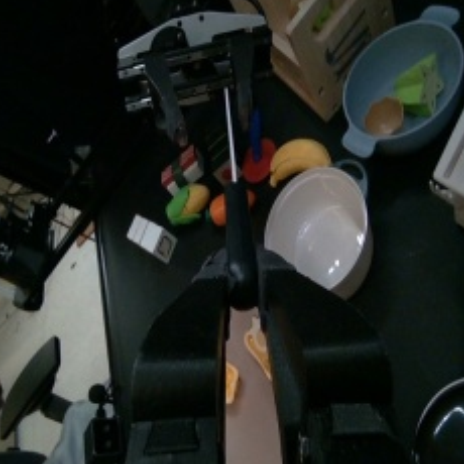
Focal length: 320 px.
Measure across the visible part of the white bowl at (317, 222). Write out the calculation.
Physical size ~ 12.1 cm
Edge pixels: (279, 195), (373, 254)
Apparent size = sqrt((373 - 279)**2 + (254 - 195)**2) = 111 px
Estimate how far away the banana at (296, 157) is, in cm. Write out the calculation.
Physical size ~ 7.8 cm
Edge pixels: (271, 168), (323, 147)
Apparent size = sqrt((323 - 271)**2 + (168 - 147)**2) = 56 px
Distance = focal length * physical size / apparent size = 320 * 7.8 / 56 = 44.6 cm
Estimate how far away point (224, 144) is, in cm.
52.8
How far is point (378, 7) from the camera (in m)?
0.41
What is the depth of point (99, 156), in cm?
85.1
